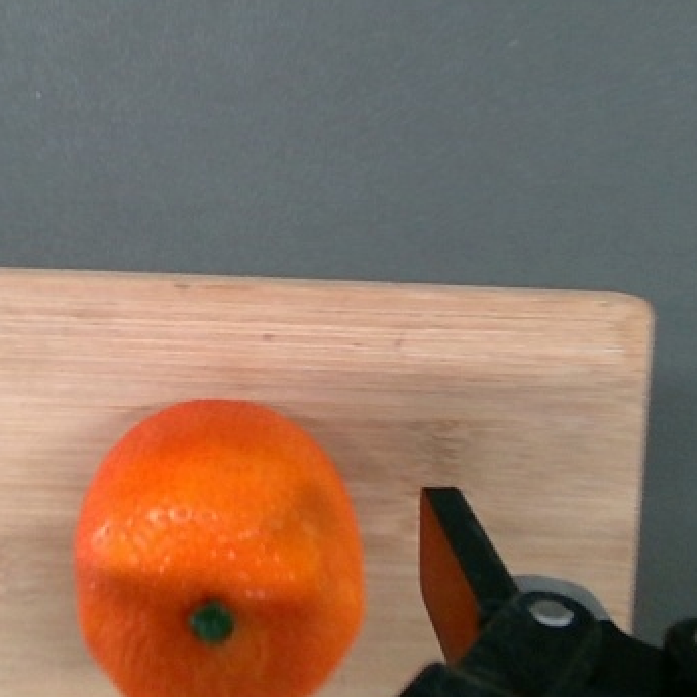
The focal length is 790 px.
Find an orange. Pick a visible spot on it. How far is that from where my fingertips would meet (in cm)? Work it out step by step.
Where the fingertips would meet: pixel (195, 540), depth: about 16.4 cm
Orange: pixel (219, 534), depth: about 15.7 cm
Forward = object depth - fingertip depth = 15.7 - 16.4 = -0.7 cm
Right of the fingertips: about 0.5 cm
Down from the fingertips: about -0.4 cm
Total distance = sqrt(forward^2 + right^2 + down^2) = sqrt((-0.7)^2 + 0.5^2 + (-0.4)^2) = 0.9 cm
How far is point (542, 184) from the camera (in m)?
0.23
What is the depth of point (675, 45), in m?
0.23
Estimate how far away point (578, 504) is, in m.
0.21
